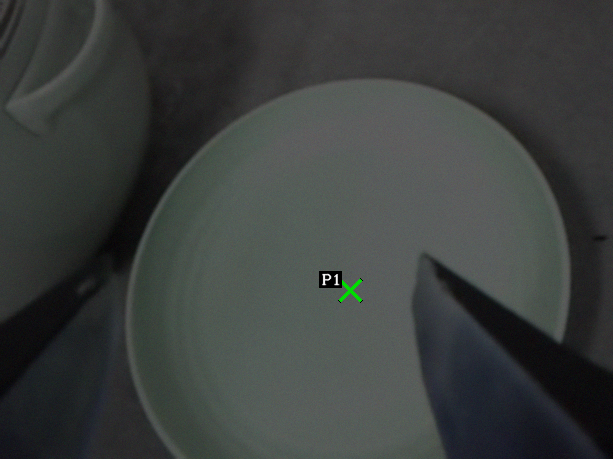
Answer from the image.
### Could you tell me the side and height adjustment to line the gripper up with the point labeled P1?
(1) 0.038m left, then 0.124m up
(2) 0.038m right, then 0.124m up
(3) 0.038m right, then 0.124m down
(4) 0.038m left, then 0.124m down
(3) 0.038m right, then 0.124m down

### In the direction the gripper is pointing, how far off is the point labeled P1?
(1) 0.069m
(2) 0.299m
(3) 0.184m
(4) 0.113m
(3) 0.184m

